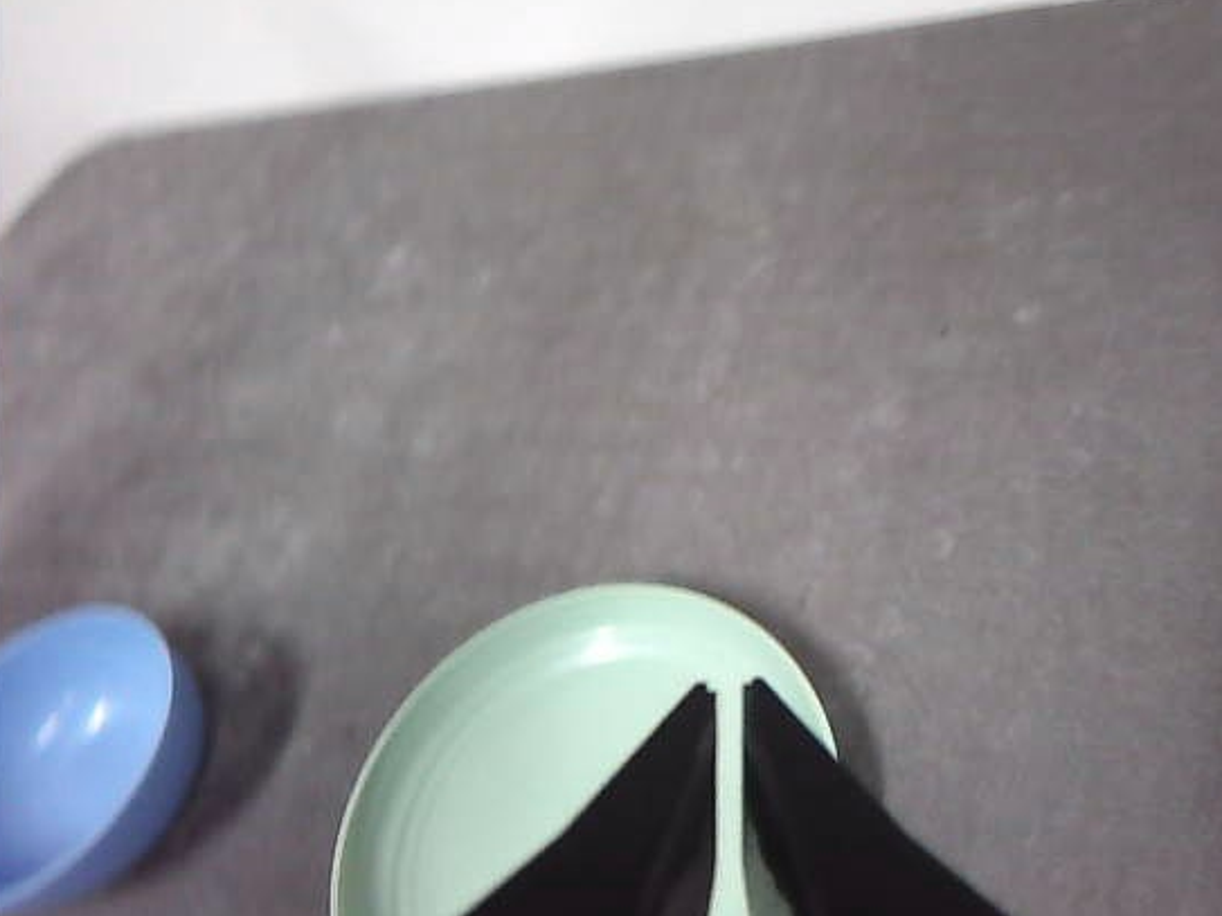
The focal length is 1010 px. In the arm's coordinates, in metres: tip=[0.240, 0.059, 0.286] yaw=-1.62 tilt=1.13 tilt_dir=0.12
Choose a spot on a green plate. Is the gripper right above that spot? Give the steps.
Green plate: at (518, 728)
Spot straight below the gripper: below the picture
Gap right in the picture ≈ -0.173 m
Gap up in the picture ≈ 0.146 m
Picture right, in the arm's axes = (cos(yaw), sin(yaw)) = (cos(-1.62), sin(-1.62)) = (-0.049, -0.999)
Picture up, in the arm's axes = (-sin(yaw), cos(yaw)) = (0.999, -0.049)
Move = gap right * picture right + gap up * picture up = -0.173 * (-0.049, -0.999) + 0.146 * (0.999, -0.049) = (0.154, 0.166) m
Target = tip + move = (0.240, 0.059) + (0.154, 0.166) = (0.394, 0.225) m
Length of the move = sqrt(0.154^2 + 0.166^2) = 0.226 m
Lined up (within 0.02 m)? 0.226 >= 0.02, so no
